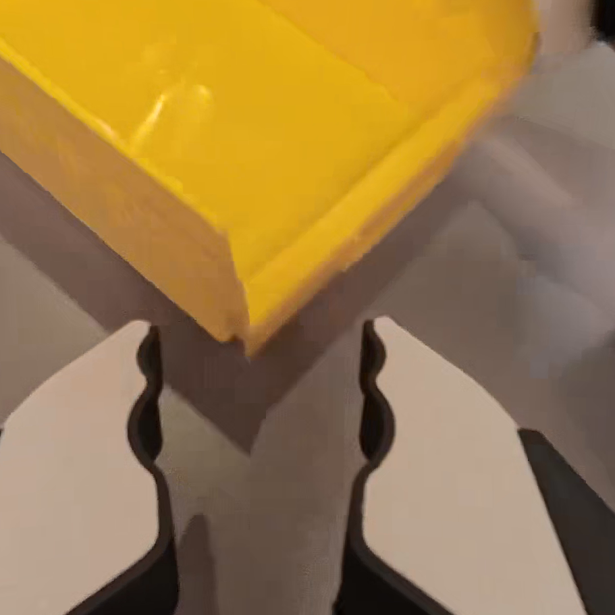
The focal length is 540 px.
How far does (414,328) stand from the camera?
26.6 cm

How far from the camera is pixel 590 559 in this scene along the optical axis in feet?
0.23

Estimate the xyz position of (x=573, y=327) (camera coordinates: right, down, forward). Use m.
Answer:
(0.130, 0.013, 0.282)

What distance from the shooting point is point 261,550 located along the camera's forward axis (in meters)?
0.20

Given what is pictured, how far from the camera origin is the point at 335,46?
1.117 feet

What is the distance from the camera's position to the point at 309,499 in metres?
0.22

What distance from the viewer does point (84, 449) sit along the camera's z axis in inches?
3.24

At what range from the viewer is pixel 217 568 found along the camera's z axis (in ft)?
0.65

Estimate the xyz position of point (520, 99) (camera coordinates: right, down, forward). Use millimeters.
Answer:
(126, -122, 356)

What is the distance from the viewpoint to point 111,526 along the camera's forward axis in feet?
0.23

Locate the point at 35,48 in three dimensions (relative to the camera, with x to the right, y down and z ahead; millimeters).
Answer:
(-151, -140, 305)

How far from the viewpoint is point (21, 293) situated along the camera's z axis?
0.778 ft

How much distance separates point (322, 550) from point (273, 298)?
0.10m
